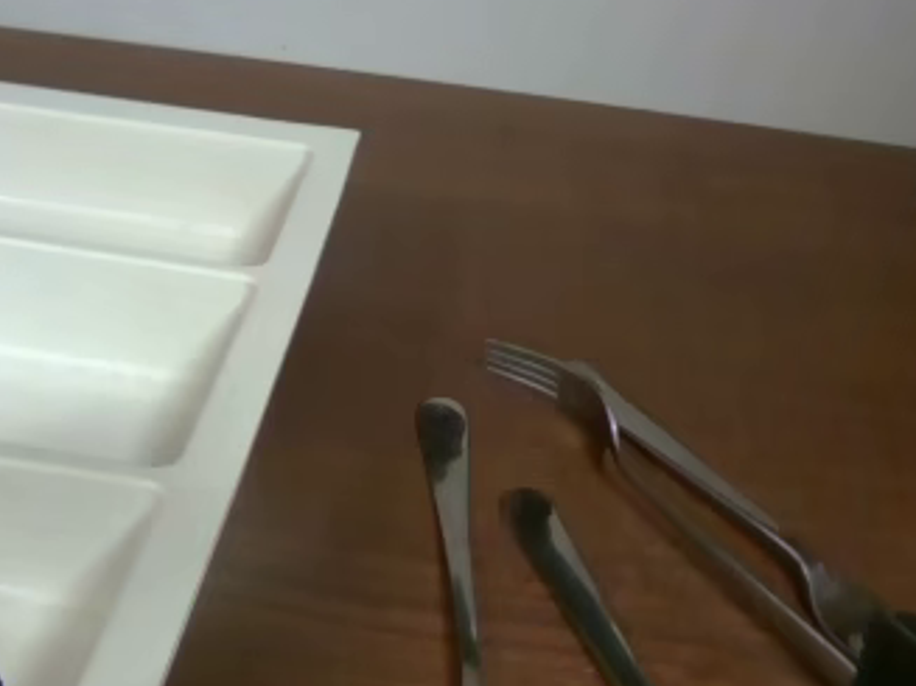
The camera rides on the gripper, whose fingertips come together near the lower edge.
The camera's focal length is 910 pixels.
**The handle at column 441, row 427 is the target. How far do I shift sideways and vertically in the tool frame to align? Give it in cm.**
1.0 cm right, 10.9 cm down

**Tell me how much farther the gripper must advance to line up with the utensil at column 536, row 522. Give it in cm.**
18.6 cm

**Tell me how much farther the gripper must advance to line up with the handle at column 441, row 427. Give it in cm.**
22.6 cm

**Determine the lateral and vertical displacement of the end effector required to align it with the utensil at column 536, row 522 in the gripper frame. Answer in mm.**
42 mm right, 122 mm down

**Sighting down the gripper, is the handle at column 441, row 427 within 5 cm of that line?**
no

